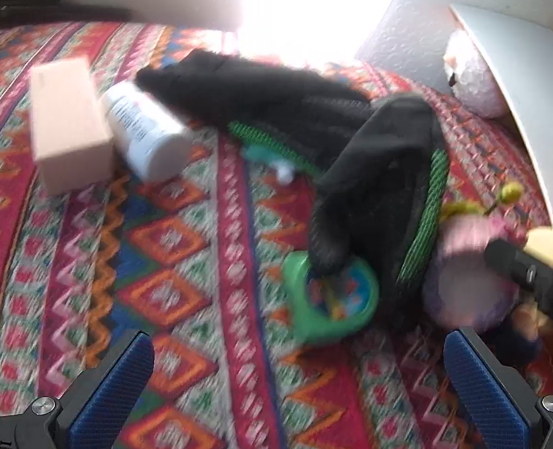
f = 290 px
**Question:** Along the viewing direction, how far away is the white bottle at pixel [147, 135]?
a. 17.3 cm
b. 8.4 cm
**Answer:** a

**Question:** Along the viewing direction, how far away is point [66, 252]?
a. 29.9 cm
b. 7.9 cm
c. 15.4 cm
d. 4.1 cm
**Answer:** c

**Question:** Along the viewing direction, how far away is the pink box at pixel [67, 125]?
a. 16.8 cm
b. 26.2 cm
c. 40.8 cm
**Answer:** a

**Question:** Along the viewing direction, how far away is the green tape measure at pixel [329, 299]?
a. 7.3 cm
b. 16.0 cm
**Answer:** b

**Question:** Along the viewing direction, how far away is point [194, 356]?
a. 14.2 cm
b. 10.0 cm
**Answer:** a

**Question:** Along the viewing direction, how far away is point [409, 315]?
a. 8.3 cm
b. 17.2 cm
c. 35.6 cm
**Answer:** b

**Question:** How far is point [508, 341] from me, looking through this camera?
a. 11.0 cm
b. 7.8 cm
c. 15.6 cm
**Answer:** c

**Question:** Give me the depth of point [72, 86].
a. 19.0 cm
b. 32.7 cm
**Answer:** a

